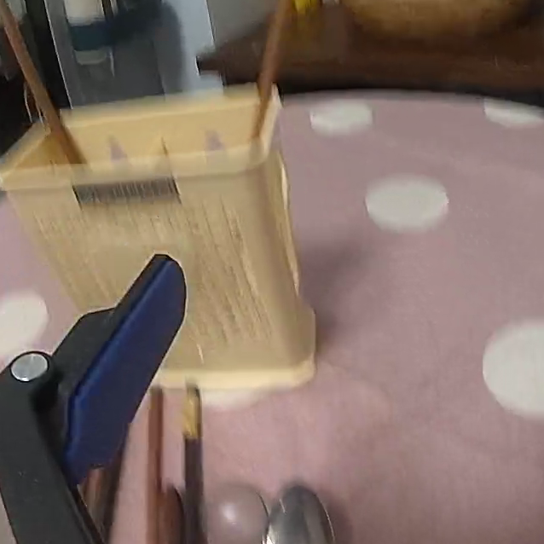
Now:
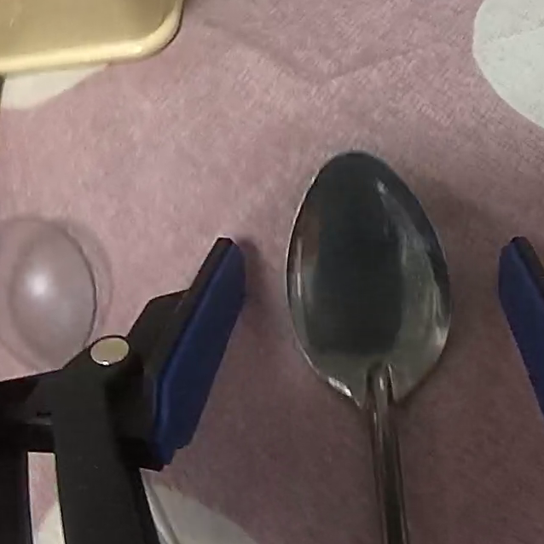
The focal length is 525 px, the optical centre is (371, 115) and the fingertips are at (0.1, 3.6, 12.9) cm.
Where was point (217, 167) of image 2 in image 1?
[349, 447]
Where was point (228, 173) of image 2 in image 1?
[356, 450]
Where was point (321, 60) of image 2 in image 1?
[400, 386]
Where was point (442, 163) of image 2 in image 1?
[469, 438]
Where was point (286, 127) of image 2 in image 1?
[385, 425]
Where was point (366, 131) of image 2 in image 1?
[427, 425]
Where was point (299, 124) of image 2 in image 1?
[392, 423]
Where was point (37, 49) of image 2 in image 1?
[221, 369]
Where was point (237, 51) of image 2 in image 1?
[353, 383]
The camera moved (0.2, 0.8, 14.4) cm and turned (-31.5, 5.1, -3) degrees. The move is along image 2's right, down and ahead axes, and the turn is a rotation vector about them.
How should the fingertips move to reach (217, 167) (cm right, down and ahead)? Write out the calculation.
Match in image 1: (349, 447)
Lens distortion: significant, but it mostly cancels in the depth
Without the rotation = (349, 447) rotated by (31.5, -5.1, 3) degrees = (300, 121)
Shift in x = 300 - 217 = 83 px
Pixels from centre = 300 - 371 = -71 px
Depth = (focal length * move right - pixels from centre * move ahead) / shift = (525 * 0.2 - (-71) * 14.4) / 83 = (105 - (-1022.4)) / 83 = 1127.4 / 83 = 13.6 cm
Right of the camera ≈ -4.1 cm
Down from the camera ≈ 1.4 cm
From the fingertips = (right, down, depth) - fingertips = (-4.1, 1.4, 13.6) - (0.1, 3.6, 12.9) = (-4.2, -2.2, 0.7) cm
Between the fingers? no
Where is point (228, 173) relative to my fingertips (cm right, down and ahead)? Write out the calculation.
Match in image 1: (356, 450)
Lens distortion: significant, but it mostly cancels in the depth
Without the rotation = (356, 450) rotated by (31.5, -5.1, 3) degrees = (306, 123)
Shift in x = 306 - 228 = 78 px
Pixels from centre = 306 - 371 = -65 px
Depth = (focal length * move right - pixels from centre * move ahead) / shift = (525 * 0.2 - (-65) * 14.4) / 78 = (105 - (-936)) / 78 = 1041 / 78 = 13.3 cm
Right of the camera = (x - centre x) * depth / focal length = (228 - 371) * 13.3 / 525 = -3.6 cm
Down from the camera = (y - centre y) * depth / focal length = (173 - 115) * 13.3 / 525 = 1.5 cm
From the fingertips = (right, down, depth) - fingertips = (-3.6, 1.5, 13.3) - (0.1, 3.6, 12.9) = (-3.7, -2.1, 0.4) cm
Between the fingers? no
